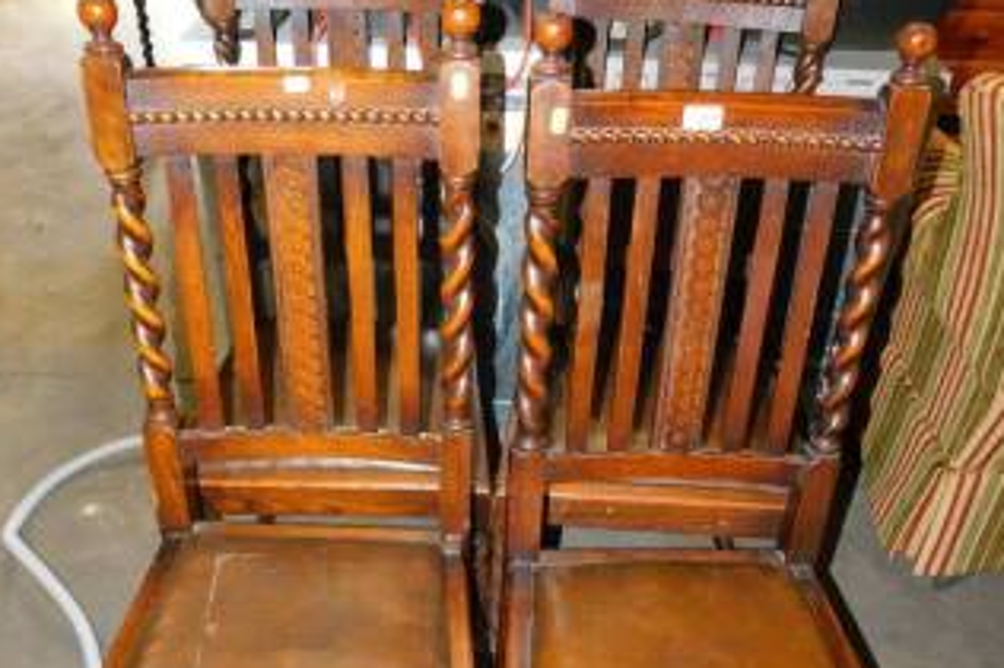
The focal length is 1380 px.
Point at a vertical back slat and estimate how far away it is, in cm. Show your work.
Location: (300, 287)
Edge pixels: (290, 157), (312, 431)
Size in pixels = sqrt((312 - 290)^2 + (431 - 157)^2) = 275 px
True size: about 30.3 cm
Distance = focal length * true size / size in pixels = 1380 * 30.3 / 275 = 152.1 cm
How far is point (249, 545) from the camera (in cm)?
163.2
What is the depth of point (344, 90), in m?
1.413
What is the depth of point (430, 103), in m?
1.412
